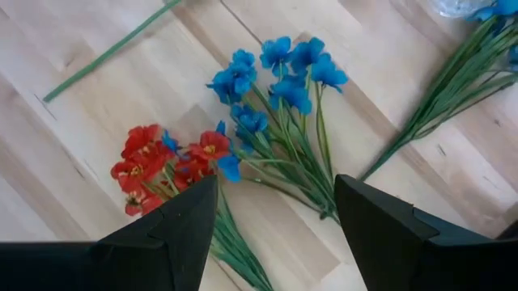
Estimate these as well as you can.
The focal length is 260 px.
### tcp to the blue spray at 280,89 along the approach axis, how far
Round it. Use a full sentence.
The fingertips would come level with the blue spray at 280,89 after a forward move of 13 centimetres.

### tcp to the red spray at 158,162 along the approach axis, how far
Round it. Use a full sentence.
The fingertips would come level with the red spray at 158,162 after a forward move of 9 centimetres.

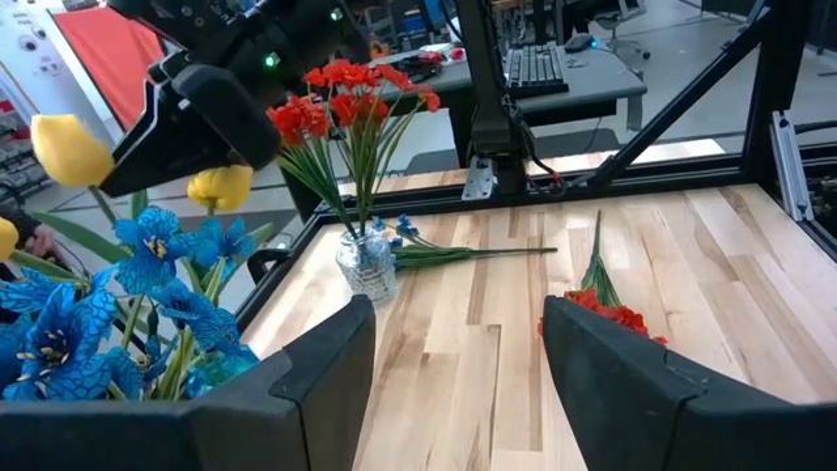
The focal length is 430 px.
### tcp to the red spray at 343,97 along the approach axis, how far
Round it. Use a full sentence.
The fingertips would come level with the red spray at 343,97 after a forward move of 42 centimetres.

